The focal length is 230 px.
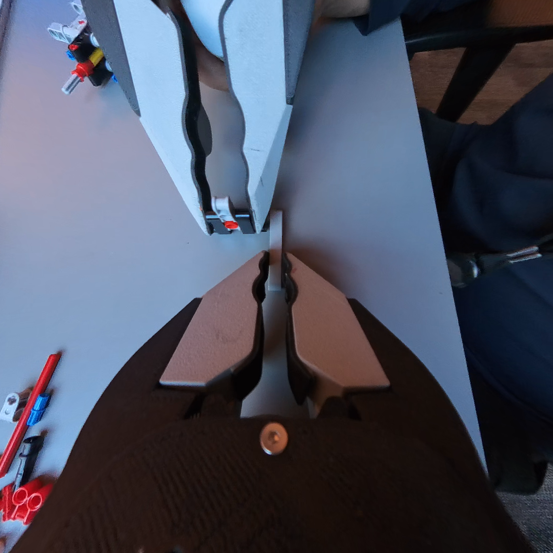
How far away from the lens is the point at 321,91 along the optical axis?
189mm

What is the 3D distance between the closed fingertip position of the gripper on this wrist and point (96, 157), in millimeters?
154

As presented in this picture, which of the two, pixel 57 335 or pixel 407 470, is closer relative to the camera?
pixel 407 470

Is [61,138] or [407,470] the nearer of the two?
[407,470]

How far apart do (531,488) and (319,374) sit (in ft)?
1.083

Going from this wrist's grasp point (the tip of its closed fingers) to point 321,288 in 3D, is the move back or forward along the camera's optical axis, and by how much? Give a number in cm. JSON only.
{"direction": "back", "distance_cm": 5.1}

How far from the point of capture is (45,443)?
128 mm

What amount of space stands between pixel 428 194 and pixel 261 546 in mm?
199

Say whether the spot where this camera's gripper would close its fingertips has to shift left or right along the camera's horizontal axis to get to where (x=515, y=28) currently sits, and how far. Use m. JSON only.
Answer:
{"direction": "right", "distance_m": 0.250}

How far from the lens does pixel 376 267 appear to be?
0.154m

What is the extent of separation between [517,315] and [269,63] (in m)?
0.253

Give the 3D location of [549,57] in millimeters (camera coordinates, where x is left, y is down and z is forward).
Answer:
(-1313, -1055, 1115)

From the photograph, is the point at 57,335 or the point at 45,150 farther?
the point at 45,150

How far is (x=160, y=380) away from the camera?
0.213 feet

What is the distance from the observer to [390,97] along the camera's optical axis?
0.187 metres

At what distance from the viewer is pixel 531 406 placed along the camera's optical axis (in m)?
0.220

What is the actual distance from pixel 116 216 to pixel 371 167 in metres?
0.186

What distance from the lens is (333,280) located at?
15.2cm

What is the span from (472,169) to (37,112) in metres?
0.375

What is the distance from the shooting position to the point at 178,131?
0.112 metres

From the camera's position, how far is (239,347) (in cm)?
7.5

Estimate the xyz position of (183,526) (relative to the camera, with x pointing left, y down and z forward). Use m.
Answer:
(0.016, 0.042, 0.039)

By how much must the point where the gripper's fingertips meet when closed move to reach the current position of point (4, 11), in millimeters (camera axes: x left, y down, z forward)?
(240, -218, 52)

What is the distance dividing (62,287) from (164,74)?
139mm

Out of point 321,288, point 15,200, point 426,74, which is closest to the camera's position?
point 321,288

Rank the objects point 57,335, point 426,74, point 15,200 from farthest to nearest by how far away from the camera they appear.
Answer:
point 426,74, point 15,200, point 57,335

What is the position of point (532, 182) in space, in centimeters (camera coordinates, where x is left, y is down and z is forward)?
(-18.9, -7.0, 17.1)
